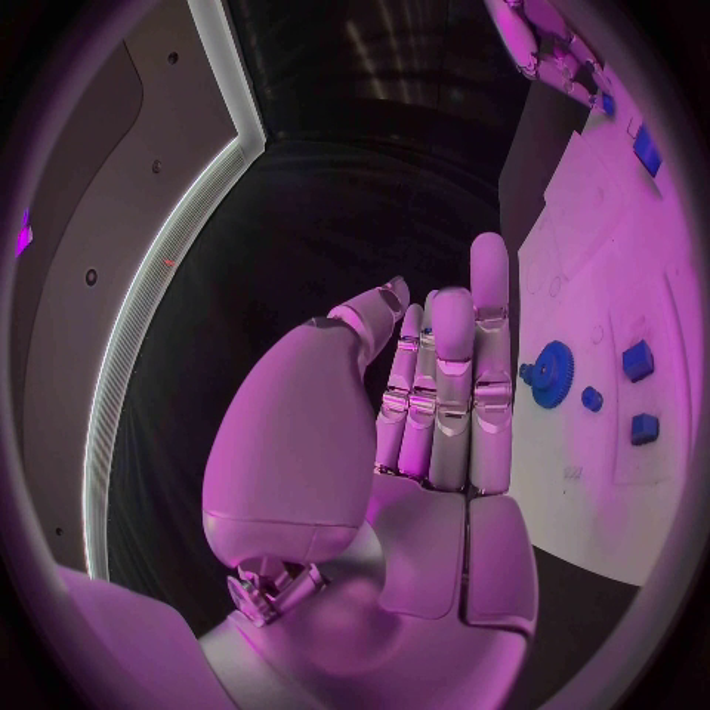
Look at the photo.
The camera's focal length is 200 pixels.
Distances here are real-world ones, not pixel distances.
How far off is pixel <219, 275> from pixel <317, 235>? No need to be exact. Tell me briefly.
They're about 490 mm apart.
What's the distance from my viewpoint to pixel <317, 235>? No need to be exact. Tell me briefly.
Somewhere near 759 mm.
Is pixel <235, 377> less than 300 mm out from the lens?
no
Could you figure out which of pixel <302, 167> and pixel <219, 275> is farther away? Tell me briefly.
Pixel <302, 167> is the farther one.
